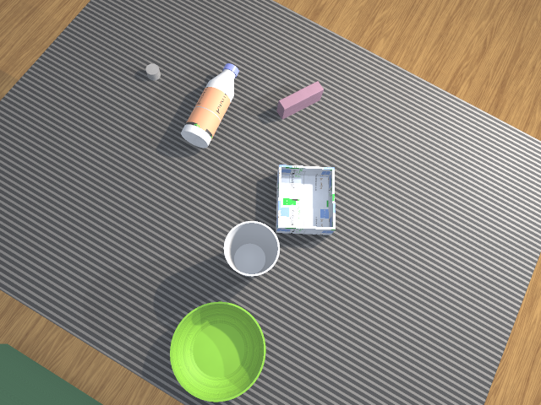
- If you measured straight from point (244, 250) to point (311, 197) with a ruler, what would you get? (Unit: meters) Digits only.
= 0.16
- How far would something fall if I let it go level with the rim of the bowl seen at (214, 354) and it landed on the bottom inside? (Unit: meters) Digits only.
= 0.04
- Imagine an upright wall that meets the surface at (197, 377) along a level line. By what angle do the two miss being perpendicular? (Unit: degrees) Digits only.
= 38
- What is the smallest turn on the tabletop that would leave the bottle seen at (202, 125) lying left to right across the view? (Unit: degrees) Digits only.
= 67
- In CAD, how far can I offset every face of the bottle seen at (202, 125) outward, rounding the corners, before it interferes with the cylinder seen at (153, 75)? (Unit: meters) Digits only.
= 0.10
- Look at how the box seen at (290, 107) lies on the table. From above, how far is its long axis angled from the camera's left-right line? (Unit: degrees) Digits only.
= 31
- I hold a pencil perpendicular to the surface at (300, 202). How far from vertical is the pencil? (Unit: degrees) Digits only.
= 0
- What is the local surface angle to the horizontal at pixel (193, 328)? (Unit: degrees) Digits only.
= 39
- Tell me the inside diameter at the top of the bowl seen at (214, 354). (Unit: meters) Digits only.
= 0.15
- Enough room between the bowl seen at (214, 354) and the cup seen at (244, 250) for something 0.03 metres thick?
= yes
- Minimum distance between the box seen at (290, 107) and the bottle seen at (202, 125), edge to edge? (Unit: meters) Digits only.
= 0.09
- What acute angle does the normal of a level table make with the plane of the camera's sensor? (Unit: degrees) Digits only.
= 72
